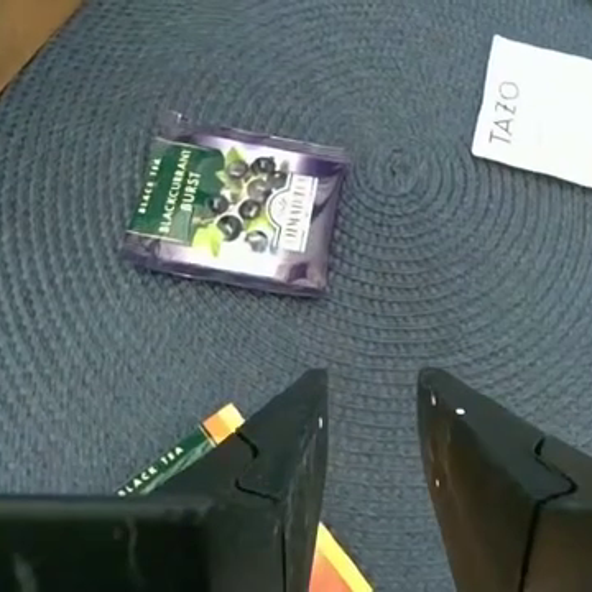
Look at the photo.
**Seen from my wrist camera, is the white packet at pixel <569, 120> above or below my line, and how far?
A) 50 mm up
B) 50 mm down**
A)

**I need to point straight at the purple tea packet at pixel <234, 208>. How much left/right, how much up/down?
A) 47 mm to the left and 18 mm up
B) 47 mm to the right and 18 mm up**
A)

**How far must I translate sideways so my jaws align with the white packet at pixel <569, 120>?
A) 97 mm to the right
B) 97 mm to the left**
A)

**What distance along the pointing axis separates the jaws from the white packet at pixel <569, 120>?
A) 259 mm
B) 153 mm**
B)

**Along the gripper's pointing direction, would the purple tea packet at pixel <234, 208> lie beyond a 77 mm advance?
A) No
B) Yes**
B)

